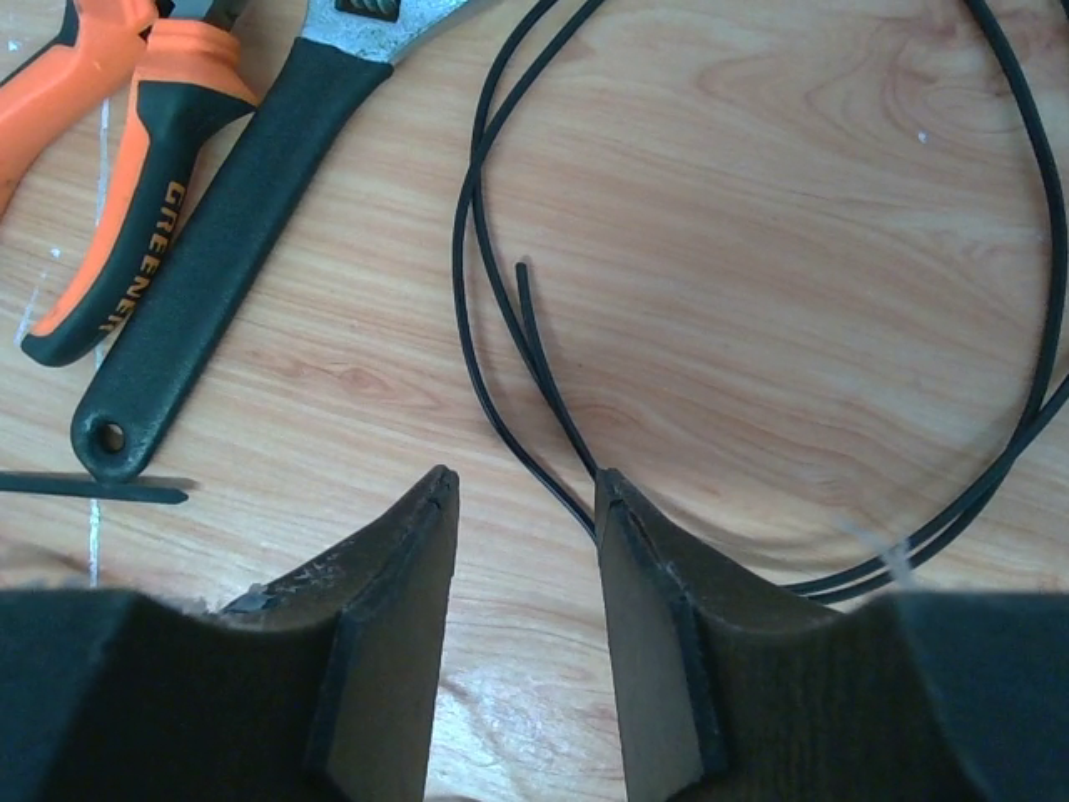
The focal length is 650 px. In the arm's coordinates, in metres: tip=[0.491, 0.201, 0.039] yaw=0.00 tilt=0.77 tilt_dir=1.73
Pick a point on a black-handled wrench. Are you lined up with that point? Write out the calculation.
Black-handled wrench: pixel (351, 42)
Where the gripper would land if lowered straight down: (514, 466)
Gap right in the image ~ -0.035 m
Gap up in the image ~ 0.100 m
Image right, in the arm's axes = (cos(yaw), sin(yaw)) = (cos(0.00), sin(0.00)) = (1.000, 0.000)
Image up, in the arm's axes = (-sin(yaw), cos(yaw)) = (0.000, 1.000)
Move = gap right * image right + gap up * image up = -0.035 * (1.000, 0.000) + 0.100 * (0.000, 1.000) = (-0.035, 0.100) m
Goal = tip + move = (0.491, 0.201) + (-0.035, 0.100) = (0.456, 0.301) m
Distance to move = sqrt((-0.035)**2 + 0.100**2) = 0.106 m
Lined up (within 0.02 m)? 0.106 >= 0.02, so no
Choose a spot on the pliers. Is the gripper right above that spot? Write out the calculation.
Pliers: pixel (179, 50)
Where the gripper would land if lowered straight down: (514, 466)
Gap right in the image ~ -0.070 m
Gap up in the image ~ 0.096 m
Image right, in the arm's axes = (cos(yaw), sin(yaw)) = (cos(0.00), sin(0.00)) = (1.000, 0.000)
Image up, in the arm's axes = (-sin(yaw), cos(yaw)) = (0.000, 1.000)
Move = gap right * image right + gap up * image up = -0.070 * (1.000, 0.000) + 0.096 * (0.000, 1.000) = (-0.070, 0.096) m
Goal = tip + move = (0.491, 0.201) + (-0.070, 0.096) = (0.421, 0.297) m
Distance to move = sqrt((-0.070)**2 + 0.096**2) = 0.119 m
Lined up (within 0.02 m)? 0.119 >= 0.02, so no
